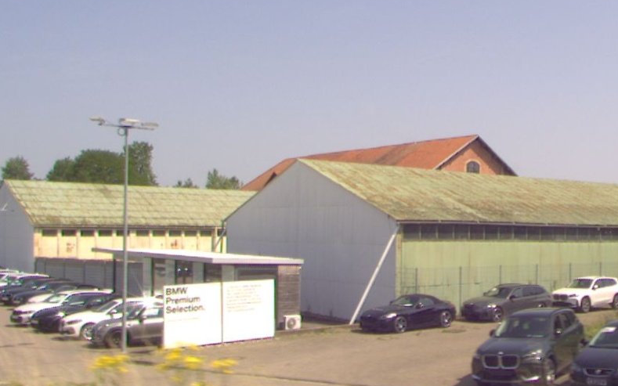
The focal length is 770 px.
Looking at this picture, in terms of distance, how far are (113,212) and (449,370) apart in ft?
170

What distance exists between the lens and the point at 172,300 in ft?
87.5

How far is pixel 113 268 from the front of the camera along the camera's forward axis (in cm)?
5644

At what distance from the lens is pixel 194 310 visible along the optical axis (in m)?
27.0

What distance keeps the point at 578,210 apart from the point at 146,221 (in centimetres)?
3801

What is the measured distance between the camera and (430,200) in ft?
123

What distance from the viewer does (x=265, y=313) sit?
28.5m

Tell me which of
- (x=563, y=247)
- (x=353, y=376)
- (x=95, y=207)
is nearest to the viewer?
(x=353, y=376)

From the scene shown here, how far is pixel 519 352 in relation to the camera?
16.7 meters

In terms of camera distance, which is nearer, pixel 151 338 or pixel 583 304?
pixel 151 338

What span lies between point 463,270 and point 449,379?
17426mm

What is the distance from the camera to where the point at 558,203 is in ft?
142

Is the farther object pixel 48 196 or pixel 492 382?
pixel 48 196

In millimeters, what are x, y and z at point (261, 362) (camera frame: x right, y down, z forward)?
(-1336, 4793, 22865)

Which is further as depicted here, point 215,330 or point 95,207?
point 95,207

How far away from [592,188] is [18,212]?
4654cm

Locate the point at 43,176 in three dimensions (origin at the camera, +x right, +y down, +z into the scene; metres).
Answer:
(-22.90, -1.22, 73.69)

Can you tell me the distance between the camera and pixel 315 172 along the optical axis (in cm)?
3991

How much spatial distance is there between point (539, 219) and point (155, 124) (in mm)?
20202

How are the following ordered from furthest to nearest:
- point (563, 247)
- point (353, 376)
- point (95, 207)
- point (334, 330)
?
point (95, 207)
point (563, 247)
point (334, 330)
point (353, 376)

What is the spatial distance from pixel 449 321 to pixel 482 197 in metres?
11.5

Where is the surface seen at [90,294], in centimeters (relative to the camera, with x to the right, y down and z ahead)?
(-952, 442, 3656)

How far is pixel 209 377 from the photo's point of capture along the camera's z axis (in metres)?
20.5
